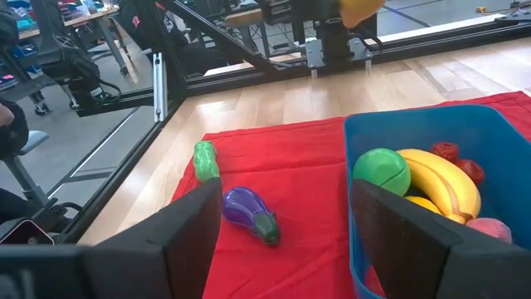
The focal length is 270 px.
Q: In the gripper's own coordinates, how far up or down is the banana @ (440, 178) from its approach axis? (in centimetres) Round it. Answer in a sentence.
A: The gripper's vertical error to the banana @ (440, 178), expressed in its own frame, is 5 cm down.
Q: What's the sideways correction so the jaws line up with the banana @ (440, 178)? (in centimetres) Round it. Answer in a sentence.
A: The horizontal offset in the image from the tool tip to the banana @ (440, 178) is 14 cm to the right.
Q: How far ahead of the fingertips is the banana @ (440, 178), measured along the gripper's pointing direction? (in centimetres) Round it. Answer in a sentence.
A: The approach-axis offset between the TCP and the banana @ (440, 178) is 11 cm.
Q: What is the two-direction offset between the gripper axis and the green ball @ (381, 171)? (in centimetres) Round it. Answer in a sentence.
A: To line the gripper up with the green ball @ (381, 171) in its own frame, it should move 9 cm to the right and 4 cm down.
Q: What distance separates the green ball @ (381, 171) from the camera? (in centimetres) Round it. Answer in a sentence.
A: Relative to the camera, the green ball @ (381, 171) sits at a depth of 23 cm.
